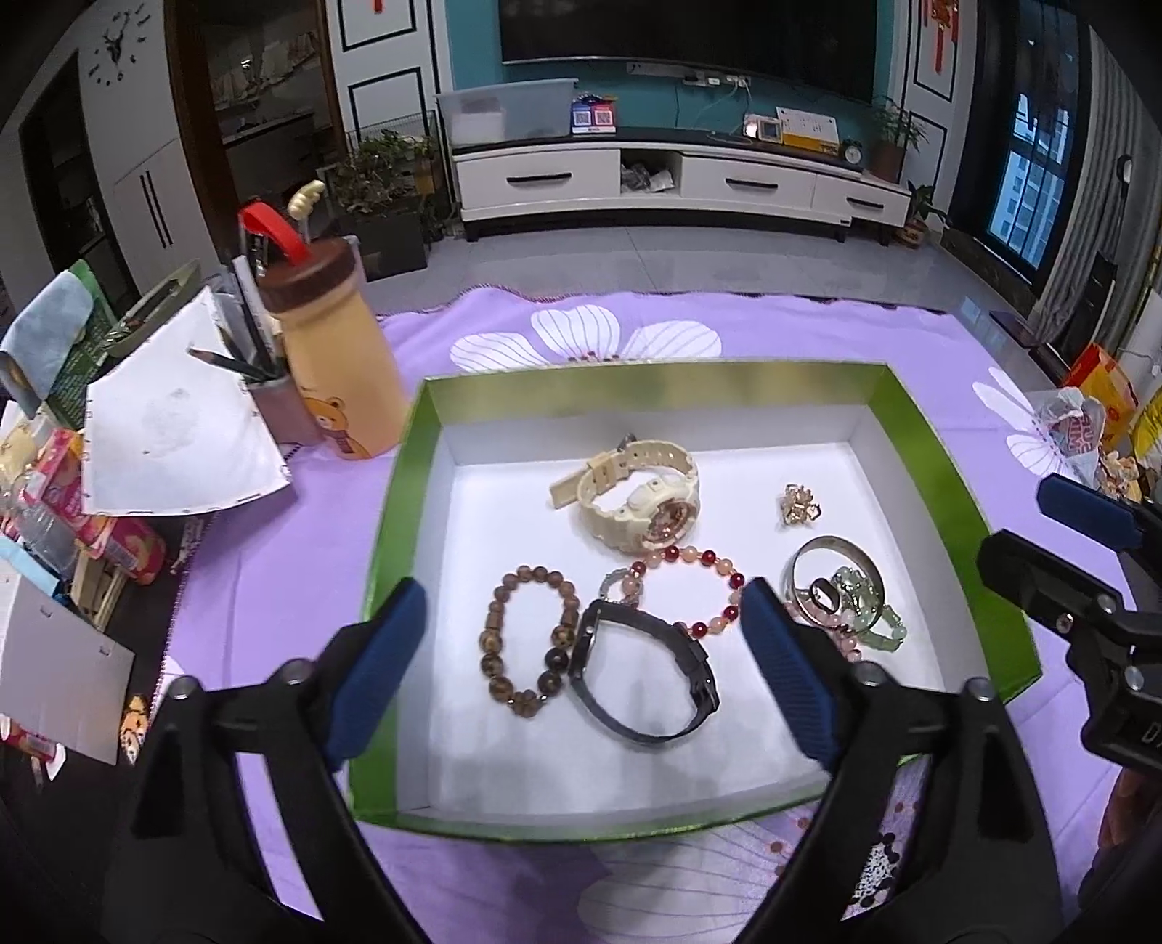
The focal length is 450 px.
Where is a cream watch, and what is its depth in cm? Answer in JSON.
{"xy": [659, 513], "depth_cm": 21.4}
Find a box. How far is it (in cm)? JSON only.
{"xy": [449, 762], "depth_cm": 16.2}
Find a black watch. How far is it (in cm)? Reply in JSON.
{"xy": [688, 650], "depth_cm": 18.2}
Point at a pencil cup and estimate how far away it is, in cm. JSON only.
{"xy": [280, 404], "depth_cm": 25.7}
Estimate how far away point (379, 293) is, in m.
1.37
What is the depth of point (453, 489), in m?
0.26
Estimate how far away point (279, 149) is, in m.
2.00
